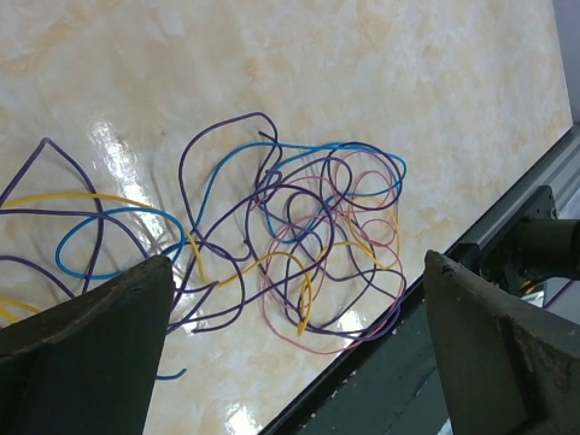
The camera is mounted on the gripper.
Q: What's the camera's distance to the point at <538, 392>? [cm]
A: Approx. 7.7 cm
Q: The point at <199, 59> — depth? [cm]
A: Approx. 26.6 cm
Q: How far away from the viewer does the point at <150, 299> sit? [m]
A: Approx. 0.126 m
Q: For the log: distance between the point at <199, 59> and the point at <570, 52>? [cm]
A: Approx. 62.0 cm
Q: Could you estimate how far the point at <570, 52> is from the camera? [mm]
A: Approx. 660 mm
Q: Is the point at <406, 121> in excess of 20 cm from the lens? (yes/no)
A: Yes
